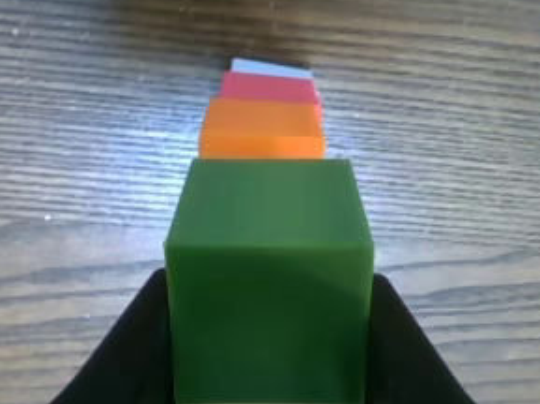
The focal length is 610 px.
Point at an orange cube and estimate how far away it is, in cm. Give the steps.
Pixel: (255, 129)
Edge pixels: (202, 128), (320, 128)
Span in the image = 320 − 202 = 118 px
True span ≈ 2.6 cm
Depth = focal length × true span ÷ span in the image = 610 × 2.6 ÷ 118 = 13.4 cm
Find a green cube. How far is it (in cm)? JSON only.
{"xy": [271, 242], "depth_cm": 7.8}
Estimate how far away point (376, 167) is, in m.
0.21
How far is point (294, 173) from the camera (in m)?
0.10
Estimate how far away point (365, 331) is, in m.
0.08
